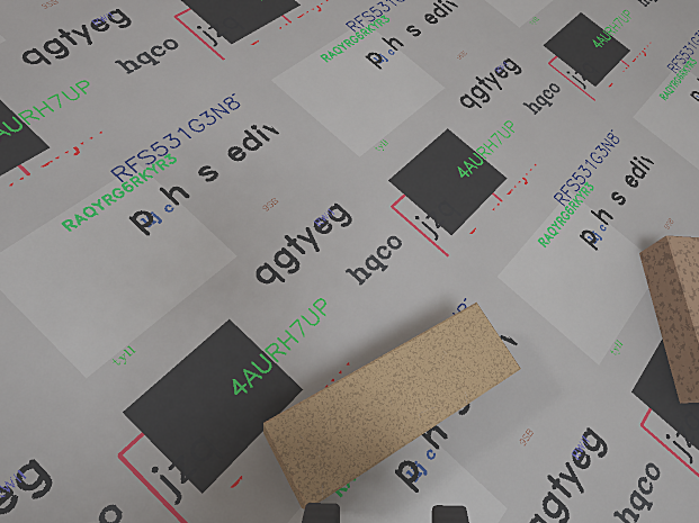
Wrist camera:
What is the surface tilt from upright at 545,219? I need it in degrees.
Around 90°.
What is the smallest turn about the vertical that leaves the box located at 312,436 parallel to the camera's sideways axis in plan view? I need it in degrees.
Around 30°.
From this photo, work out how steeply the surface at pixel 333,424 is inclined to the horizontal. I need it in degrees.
Around 0°.
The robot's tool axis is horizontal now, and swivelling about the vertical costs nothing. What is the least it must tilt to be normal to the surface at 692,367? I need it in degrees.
Around 0°.
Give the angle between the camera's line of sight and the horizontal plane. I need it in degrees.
Around 64°.
